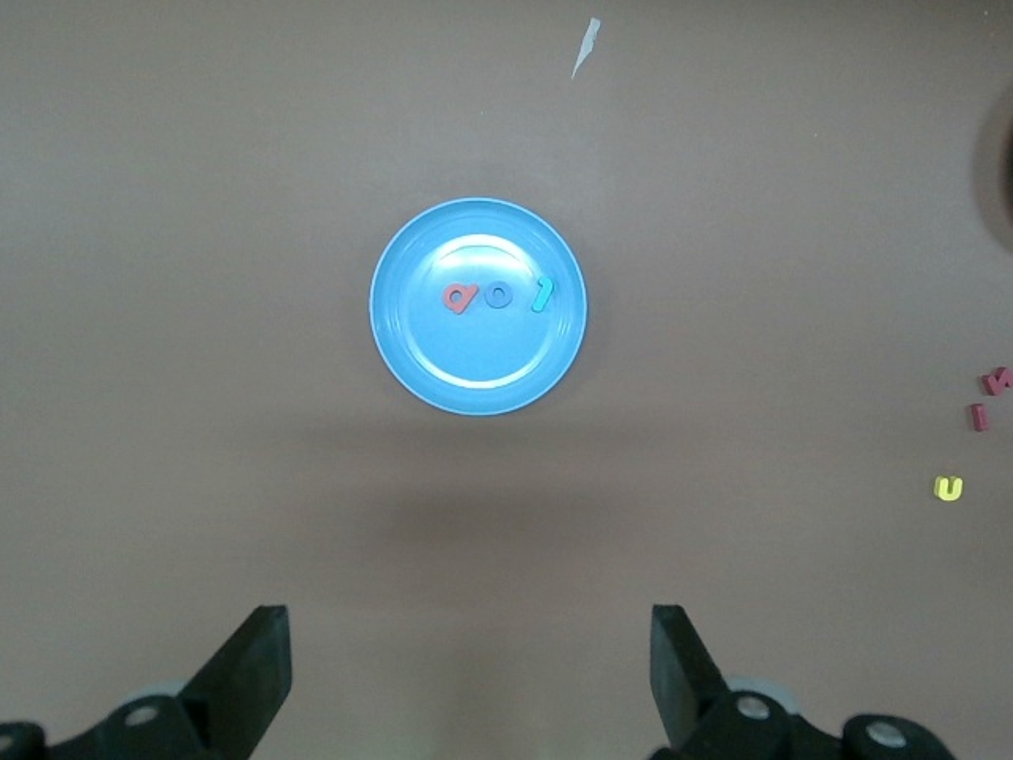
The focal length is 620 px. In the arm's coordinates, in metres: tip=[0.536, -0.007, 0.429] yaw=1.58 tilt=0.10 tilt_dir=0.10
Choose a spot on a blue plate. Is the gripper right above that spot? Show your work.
Blue plate: at (477, 296)
Where the gripper would land: (495, 366)
Error right in the picture: about -0.016 m
Error up in the picture: about 0.066 m
Picture right, in the arm's axes = (cos(yaw), sin(yaw)) = (cos(1.58), sin(1.58)) = (-0.009, 1.000)
Picture up, in the arm's axes = (-sin(yaw), cos(yaw)) = (-1.000, -0.009)
Move = error right * picture right + error up * picture up = -0.016 * (-0.009, 1.000) + 0.066 * (-1.000, -0.009) = (-0.066, -0.017) m
New position = tip + move = (0.536, -0.007) + (-0.066, -0.017) = (0.470, -0.024) m
Distance to move = sqrt((-0.066)^2 + (-0.017)^2) = 0.068 m
Lined up (within 0.02 m)? 0.068 >= 0.02, so no
